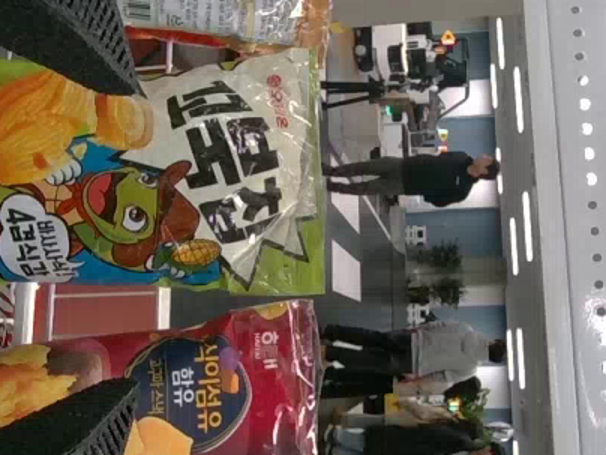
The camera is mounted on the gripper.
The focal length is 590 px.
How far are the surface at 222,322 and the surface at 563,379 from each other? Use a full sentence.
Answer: As the crow flies, the surface at 222,322 to the surface at 563,379 is 203 millimeters.
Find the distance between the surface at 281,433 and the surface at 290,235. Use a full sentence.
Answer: distance from the surface at 281,433 to the surface at 290,235 is roughly 120 millimeters
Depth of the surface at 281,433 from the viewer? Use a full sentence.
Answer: The surface at 281,433 appears at a camera distance of 357 millimeters.
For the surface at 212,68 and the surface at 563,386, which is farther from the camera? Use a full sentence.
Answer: Ranking the surface at 212,68 and the surface at 563,386 by depth, the farther comes out as the surface at 212,68.
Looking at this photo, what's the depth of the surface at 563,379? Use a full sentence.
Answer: The camera is separated from the surface at 563,379 by 325 millimeters.
